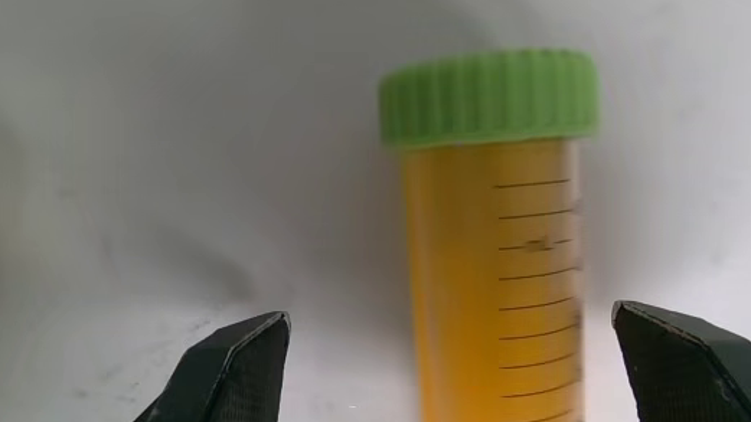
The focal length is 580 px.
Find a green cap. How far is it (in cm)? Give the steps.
Position in the image: (516, 94)
Edge pixels: (379, 105), (598, 90)
Size in the image = sqrt((598 - 379)^2 + (105 - 90)^2) = 220 px
True size: about 3.3 cm
Distance = focal length * true size / size in the image = 580 * 3.3 / 220 = 8.7 cm
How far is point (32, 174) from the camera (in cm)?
10.2
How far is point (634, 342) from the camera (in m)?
0.093
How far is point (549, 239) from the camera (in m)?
0.088
